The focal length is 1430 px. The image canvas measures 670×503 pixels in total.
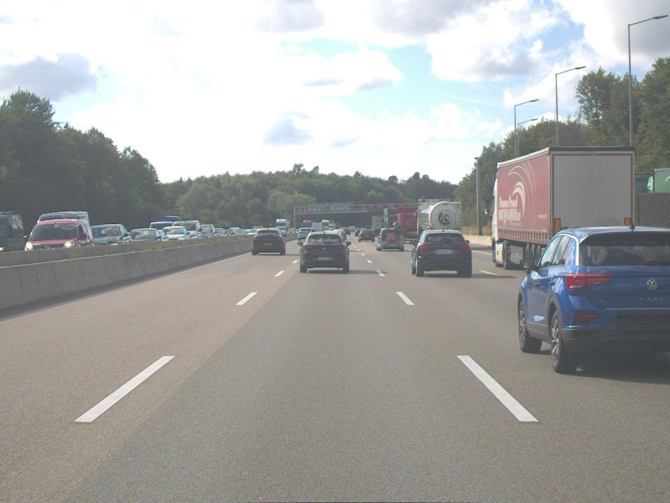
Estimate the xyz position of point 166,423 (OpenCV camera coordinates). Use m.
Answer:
(-1.31, 1.34, 11.21)

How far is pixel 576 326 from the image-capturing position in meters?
13.5

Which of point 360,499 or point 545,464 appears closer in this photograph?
point 360,499

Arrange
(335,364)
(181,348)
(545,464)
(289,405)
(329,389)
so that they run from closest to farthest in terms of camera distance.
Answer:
1. (545,464)
2. (289,405)
3. (329,389)
4. (335,364)
5. (181,348)

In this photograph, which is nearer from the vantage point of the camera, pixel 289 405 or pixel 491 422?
pixel 491 422

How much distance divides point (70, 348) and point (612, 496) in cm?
1138

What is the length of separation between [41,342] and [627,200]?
83.8ft

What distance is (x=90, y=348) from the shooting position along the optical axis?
1848cm

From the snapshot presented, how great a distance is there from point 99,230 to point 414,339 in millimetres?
30690

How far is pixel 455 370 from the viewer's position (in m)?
15.5

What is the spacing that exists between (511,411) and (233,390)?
2958 mm

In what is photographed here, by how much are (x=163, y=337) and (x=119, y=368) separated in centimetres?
439

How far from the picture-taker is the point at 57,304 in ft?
93.2

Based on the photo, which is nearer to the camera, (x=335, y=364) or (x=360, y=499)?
(x=360, y=499)

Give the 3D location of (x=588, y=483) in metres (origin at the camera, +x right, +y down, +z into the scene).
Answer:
(1.54, 1.40, 8.69)

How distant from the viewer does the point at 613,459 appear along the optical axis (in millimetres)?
9575

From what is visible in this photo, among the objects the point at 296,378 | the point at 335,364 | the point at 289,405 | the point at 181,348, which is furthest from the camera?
the point at 181,348

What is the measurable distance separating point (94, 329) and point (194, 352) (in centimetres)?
466

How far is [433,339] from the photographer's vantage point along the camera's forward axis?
19639 mm

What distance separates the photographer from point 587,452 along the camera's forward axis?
32.3ft

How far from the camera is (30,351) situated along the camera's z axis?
18118 mm

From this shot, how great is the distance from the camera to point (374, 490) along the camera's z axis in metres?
8.49

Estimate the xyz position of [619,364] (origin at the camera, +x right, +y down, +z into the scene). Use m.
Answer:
(2.64, 1.03, 13.27)
